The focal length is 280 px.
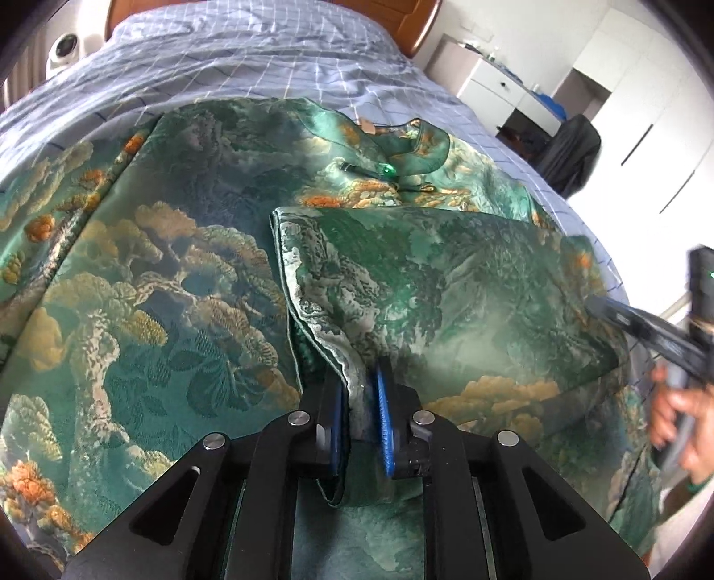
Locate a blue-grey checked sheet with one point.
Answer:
(267, 58)

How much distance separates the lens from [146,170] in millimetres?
113

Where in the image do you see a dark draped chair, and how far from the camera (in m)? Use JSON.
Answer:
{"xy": [570, 151], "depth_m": 1.218}

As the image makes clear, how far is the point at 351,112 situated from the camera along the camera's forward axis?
0.31 metres

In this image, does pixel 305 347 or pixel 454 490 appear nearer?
pixel 454 490

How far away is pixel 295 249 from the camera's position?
11.5 centimetres

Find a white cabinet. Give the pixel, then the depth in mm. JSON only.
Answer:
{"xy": [499, 84], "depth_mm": 1052}

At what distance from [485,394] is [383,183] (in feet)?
0.51

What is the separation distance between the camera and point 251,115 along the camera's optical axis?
0.581ft

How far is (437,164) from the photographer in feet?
0.77

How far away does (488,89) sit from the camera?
1088 mm

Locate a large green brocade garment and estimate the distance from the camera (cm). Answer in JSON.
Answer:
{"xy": [178, 267], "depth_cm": 10.4}

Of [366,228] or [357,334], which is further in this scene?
[366,228]

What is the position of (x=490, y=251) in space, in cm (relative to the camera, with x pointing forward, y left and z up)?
(15.6, -8.3, 2.8)

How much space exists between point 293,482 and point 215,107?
24.5 centimetres

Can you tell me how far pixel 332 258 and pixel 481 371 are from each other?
89 millimetres

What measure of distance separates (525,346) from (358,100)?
1.329 feet

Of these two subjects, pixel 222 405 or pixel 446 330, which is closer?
pixel 222 405

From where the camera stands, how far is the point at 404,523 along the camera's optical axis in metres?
0.08

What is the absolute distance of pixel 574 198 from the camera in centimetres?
155.9

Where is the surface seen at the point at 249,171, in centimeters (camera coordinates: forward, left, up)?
(15.4, 6.9, 8.0)
